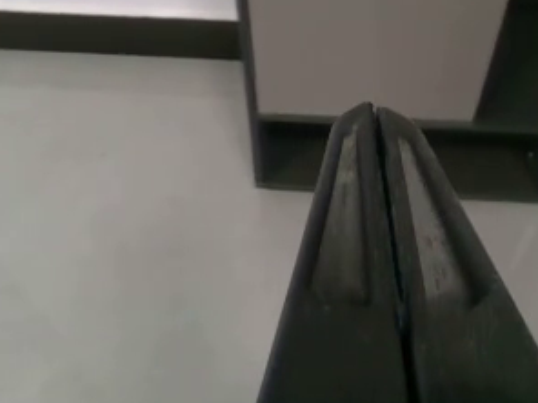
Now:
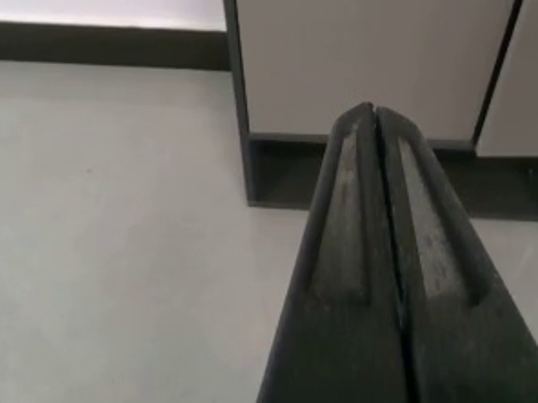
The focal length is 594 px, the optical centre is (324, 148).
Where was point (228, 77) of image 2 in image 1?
[238, 65]
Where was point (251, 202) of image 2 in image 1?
[260, 183]
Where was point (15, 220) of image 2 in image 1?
[31, 202]
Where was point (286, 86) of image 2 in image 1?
[295, 69]
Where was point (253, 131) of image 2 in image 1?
[262, 112]
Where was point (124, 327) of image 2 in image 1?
[138, 303]
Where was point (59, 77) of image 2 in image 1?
[71, 66]
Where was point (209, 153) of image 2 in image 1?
[219, 139]
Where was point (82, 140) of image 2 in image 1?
[95, 126]
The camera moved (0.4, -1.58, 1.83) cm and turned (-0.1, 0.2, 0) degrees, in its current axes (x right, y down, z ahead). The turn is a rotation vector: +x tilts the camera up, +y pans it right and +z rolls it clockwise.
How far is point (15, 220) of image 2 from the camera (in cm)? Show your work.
In image 1: (31, 202)
Lens distortion: small
With the camera's turn undone = (31, 202) rotated by (0.1, -0.2, 0) degrees = (28, 201)
Parallax in y = 201 - 220 = -19 px
Pixels from centre = 201 - 148 = 53 px
Depth = (focal length * move down - pixels from centre * move ahead) / parallax = (594 * (-1.58) - 53 * 1.83) / (-19) = (-938.52 - 96.99) / (-19) = -1035.51 / (-19) = 54.5 cm
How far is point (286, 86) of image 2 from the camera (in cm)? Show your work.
In image 1: (295, 69)
Lens distortion: small
With the camera's turn undone = (295, 69) rotated by (0.1, -0.2, 0) degrees = (293, 68)
Parallax in y = 68 - 86 = -18 px
Pixels from centre = 68 - 148 = -80 px
Depth = (focal length * move down - pixels from centre * move ahead) / parallax = (594 * (-1.58) - (-80) * 1.83) / (-18) = (-938.52 - (-146.4)) / (-18) = -792.12 / (-18) = 44.0 cm
